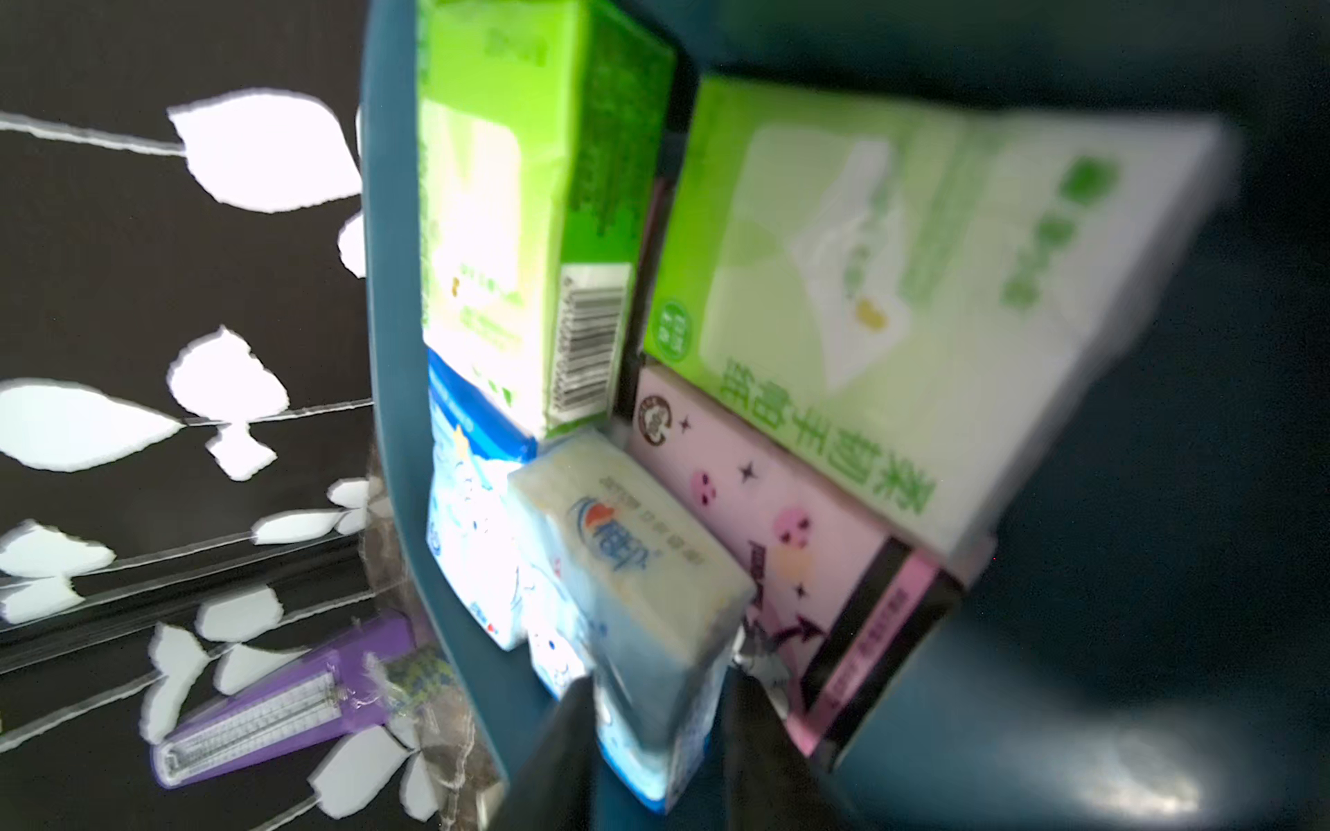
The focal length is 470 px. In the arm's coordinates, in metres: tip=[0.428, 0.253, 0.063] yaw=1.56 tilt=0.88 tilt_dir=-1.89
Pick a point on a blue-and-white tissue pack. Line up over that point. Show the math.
Blue-and-white tissue pack: at (634, 575)
Going straight down, the gripper lands at: (661, 691)
Error right in the image ≈ -0.001 m
Error up in the image ≈ 0.027 m
Image right, in the arm's axes = (cos(yaw), sin(yaw)) = (cos(1.56), sin(1.56)) = (0.011, 1.000)
Image up, in the arm's axes = (-sin(yaw), cos(yaw)) = (-1.000, 0.011)
Move = error right × image right + error up × image up = -0.001 × (0.011, 1.000) + 0.027 × (-1.000, 0.011) = (-0.027, -0.001) m
Target = tip + move = (0.428, 0.253) + (-0.027, -0.001) = (0.401, 0.252) m
Length of the move = √((-0.027)² + (-0.001)²) = 0.027 m
Lined up before the move (within 0.02 m)? 0.027 ≥ 0.02, so no
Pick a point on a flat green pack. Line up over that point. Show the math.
Flat green pack: at (900, 287)
Going straight down, the gripper lands at: (661, 691)
Error right in the image ≈ 0.031 m
Error up in the image ≈ 0.074 m
Image right, in the arm's axes = (cos(yaw), sin(yaw)) = (cos(1.56), sin(1.56)) = (0.011, 1.000)
Image up, in the arm's axes = (-sin(yaw), cos(yaw)) = (-1.000, 0.011)
Move = error right × image right + error up × image up = 0.031 × (0.011, 1.000) + 0.074 × (-1.000, 0.011) = (-0.074, 0.032) m
Target = tip + move = (0.428, 0.253) + (-0.074, 0.032) = (0.354, 0.285) m
Length of the move = √((-0.074)² + 0.032²) = 0.081 m
Lined up before the move (within 0.02 m)? 0.081 ≥ 0.02, so no
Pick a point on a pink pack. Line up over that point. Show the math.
Pink pack: at (793, 532)
Going straight down, the gripper lands at: (661, 691)
Error right in the image ≈ 0.018 m
Error up in the image ≈ 0.035 m
Image right, in the arm's axes = (cos(yaw), sin(yaw)) = (cos(1.56), sin(1.56)) = (0.011, 1.000)
Image up, in the arm's axes = (-sin(yaw), cos(yaw)) = (-1.000, 0.011)
Move = error right × image right + error up × image up = 0.018 × (0.011, 1.000) + 0.035 × (-1.000, 0.011) = (-0.035, 0.018) m
Target = tip + move = (0.428, 0.253) + (-0.035, 0.018) = (0.393, 0.271) m
Length of the move = √((-0.035)² + 0.018²) = 0.039 m
Lined up before the move (within 0.02 m)? 0.039 ≥ 0.02, so no
